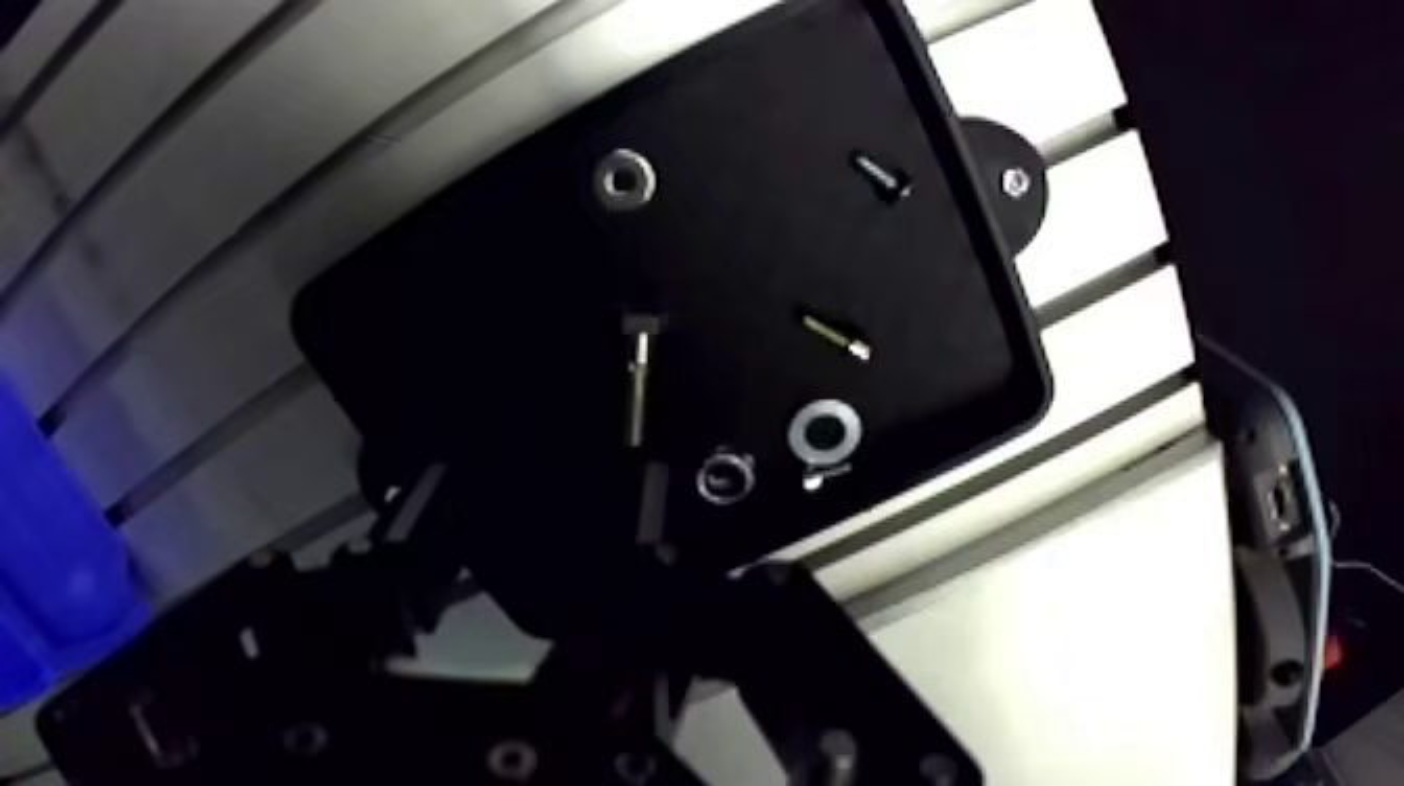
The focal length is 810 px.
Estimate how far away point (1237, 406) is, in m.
0.261
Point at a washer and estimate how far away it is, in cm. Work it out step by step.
Position in the image: (822, 410)
Edge pixels: (788, 432), (861, 432)
Size in the image = 861 - 788 = 73 px
Actual size ≈ 2.4 cm
Depth = focal length × actual size / size in the image = 810 × 2.4 / 73 = 26.6 cm
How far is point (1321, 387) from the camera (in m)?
1.305
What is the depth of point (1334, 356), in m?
1.271
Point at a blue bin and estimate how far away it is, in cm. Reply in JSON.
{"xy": [76, 609], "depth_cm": 24.2}
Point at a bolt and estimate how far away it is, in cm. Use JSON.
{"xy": [1016, 180], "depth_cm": 21.4}
